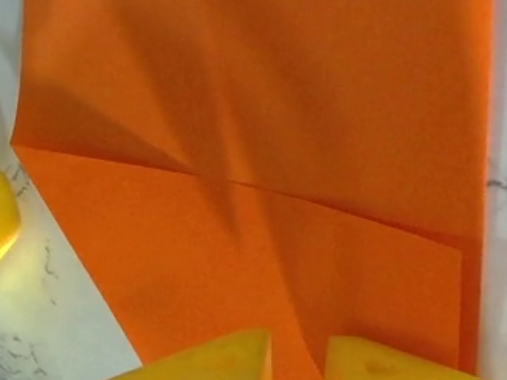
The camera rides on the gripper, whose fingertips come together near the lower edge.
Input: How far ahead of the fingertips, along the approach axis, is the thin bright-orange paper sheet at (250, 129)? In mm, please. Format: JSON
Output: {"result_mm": 18}
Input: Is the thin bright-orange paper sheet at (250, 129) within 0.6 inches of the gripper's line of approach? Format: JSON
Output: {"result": false}
